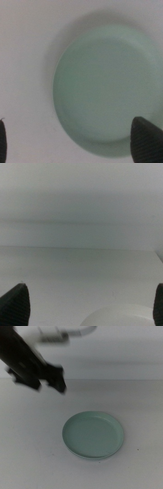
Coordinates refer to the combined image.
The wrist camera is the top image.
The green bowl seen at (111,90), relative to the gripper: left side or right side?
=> right
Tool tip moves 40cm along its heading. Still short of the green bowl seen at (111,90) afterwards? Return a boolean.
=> False
